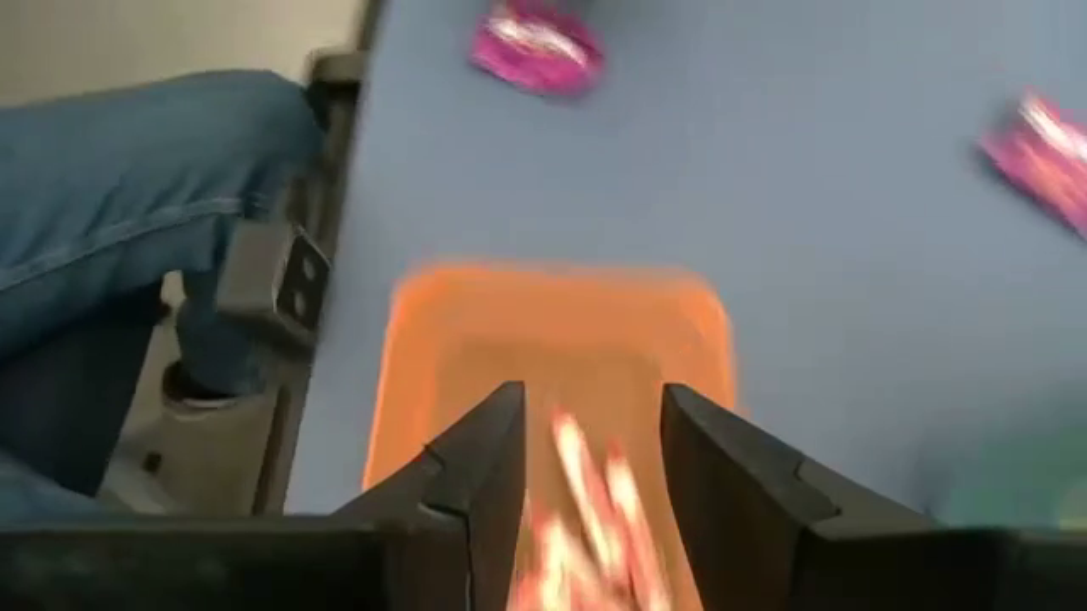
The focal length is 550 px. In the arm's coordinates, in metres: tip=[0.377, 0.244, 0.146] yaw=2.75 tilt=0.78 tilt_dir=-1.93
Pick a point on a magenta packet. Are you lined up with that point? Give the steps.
Magenta packet: at (1036, 150)
Spot straight below the gripper: (583, 480)
Offset right in the image ~ 0.276 m
Offset up in the image ~ 0.192 m
Image right, in the arm's axes = (cos(yaw), sin(yaw)) = (cos(2.75), sin(2.75)) = (-0.924, 0.382)
Image up, in the arm's axes = (-sin(yaw), cos(yaw)) = (-0.382, -0.924)
Move = offset right * image right + offset up * image up = 0.276 * (-0.924, 0.382) + 0.192 * (-0.382, -0.924) = (-0.328, -0.072) m
Target = tip + move = (0.377, 0.244) + (-0.328, -0.072) = (0.049, 0.172) m
Distance to move = sqrt((-0.328)**2 + (-0.072)**2) = 0.336 m
Lined up (within 0.02 m)? 0.336 >= 0.02, so no
